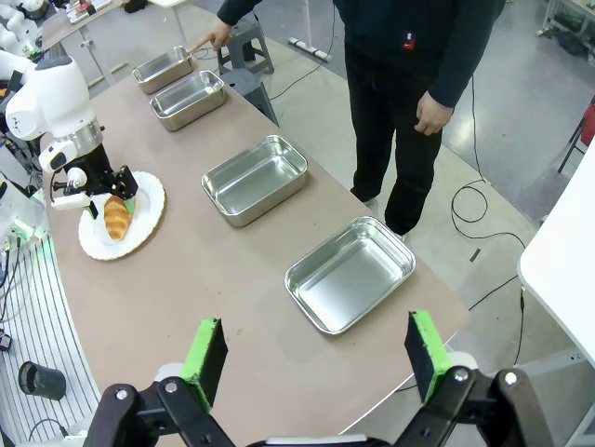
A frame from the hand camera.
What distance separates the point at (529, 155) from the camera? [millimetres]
1745 mm.
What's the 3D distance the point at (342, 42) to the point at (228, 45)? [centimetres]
106.6 cm.
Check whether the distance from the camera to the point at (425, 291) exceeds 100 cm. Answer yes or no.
No.
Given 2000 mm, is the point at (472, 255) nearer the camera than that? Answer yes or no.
Yes.
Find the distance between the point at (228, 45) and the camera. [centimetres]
202.0 cm.
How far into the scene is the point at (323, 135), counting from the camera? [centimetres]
199.2 cm.
